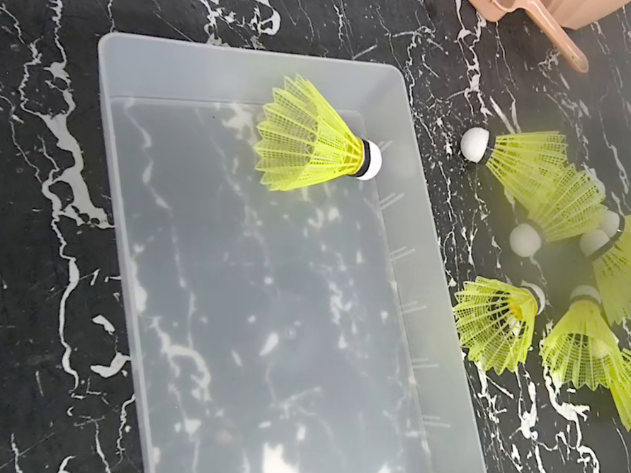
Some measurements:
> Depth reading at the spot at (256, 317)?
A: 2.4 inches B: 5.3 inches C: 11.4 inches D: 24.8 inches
C: 11.4 inches
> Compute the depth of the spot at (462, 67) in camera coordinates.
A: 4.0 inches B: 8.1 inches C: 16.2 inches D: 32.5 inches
C: 16.2 inches
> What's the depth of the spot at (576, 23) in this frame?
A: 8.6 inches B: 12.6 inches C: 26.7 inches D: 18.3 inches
D: 18.3 inches
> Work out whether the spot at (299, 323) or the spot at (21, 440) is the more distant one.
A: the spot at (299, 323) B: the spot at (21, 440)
A: the spot at (299, 323)
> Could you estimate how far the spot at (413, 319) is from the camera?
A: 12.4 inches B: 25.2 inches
A: 12.4 inches
